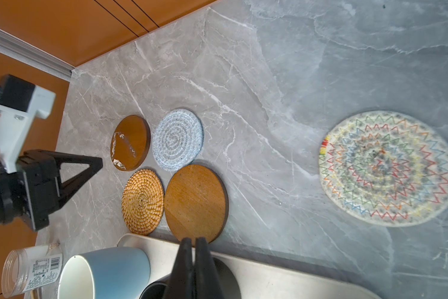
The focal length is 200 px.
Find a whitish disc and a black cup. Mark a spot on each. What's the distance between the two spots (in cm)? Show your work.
Whitish disc: at (388, 167), depth ≈ 19.7 cm
Black cup: at (230, 282), depth ≈ 24.0 cm
Offset in the image plane ≈ 20.1 cm
Depth offset = 24.0 - 19.7 = 4.3 cm
Distance = √(offset in the image plane² + depth offset²) = √(20.1² + 4.3²) = 20.6 cm
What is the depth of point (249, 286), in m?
0.242
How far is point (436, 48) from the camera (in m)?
0.202
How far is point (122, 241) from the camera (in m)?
0.363
